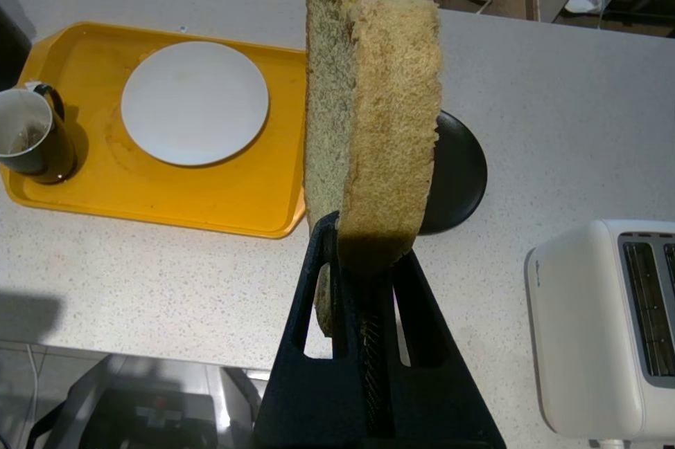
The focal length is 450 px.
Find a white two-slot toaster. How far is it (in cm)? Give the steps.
Location: (630, 325)
Edges: (627, 220), (651, 440)
Span in pixels = sqrt((651 - 627)^2 + (440 - 220)^2) = 221 px
True span ≈ 21.1 cm
Distance = focal length * true span / span in pixels = 450 * 21.1 / 221 = 43.0 cm
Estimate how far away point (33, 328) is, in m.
0.544
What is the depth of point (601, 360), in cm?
43.8
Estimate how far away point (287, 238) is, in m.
0.599
